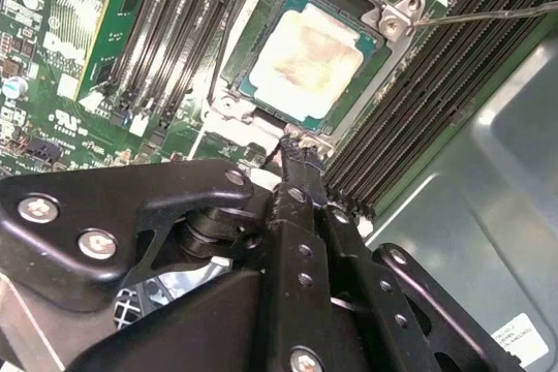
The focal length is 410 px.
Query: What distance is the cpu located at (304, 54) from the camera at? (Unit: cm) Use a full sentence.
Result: The cpu located at (304, 54) appears at a camera distance of 18.7 cm.
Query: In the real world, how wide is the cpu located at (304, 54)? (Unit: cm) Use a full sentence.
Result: The span of the cpu located at (304, 54) from edge to edge is 4.3 cm.
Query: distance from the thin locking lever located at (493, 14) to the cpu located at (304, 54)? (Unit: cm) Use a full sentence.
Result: From the thin locking lever located at (493, 14) to the cpu located at (304, 54) it is 8.5 cm.
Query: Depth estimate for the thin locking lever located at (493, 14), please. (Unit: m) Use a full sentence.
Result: The z-distance from the camera to the thin locking lever located at (493, 14) is 0.179 m.
